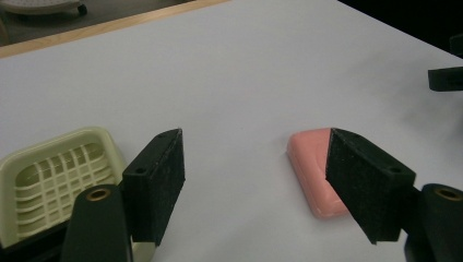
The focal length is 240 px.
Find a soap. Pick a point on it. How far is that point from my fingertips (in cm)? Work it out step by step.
Where the fingertips would meet: pixel (251, 146), depth ≈ 11.4 cm
Soap: pixel (310, 164), depth ≈ 20.0 cm
Ahead = object depth - fingertip depth = 20.0 - 11.4 = 8.6 cm
Right of the fingertips ≈ 5.7 cm
Down from the fingertips ≈ 2.0 cm
Total distance = sqrt(ahead^2 + right^2 + down^2) = sqrt(8.6^2 + 5.7^2 + 2.0^2) = 10.5 cm
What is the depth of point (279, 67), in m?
0.326
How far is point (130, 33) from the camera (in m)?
0.360
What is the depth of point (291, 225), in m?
0.194
